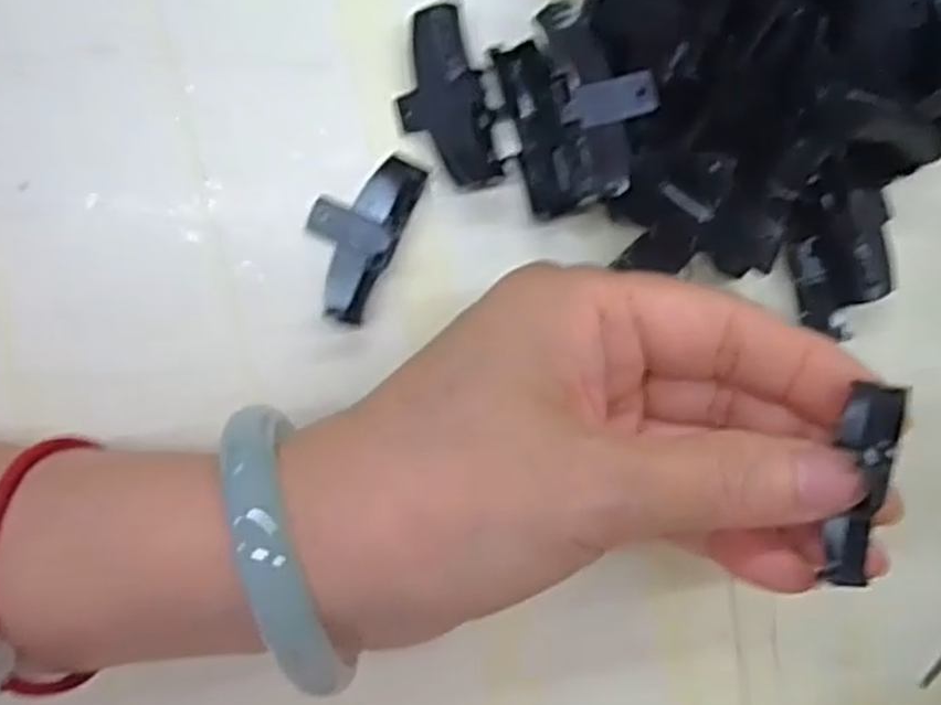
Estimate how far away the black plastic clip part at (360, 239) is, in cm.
21.0
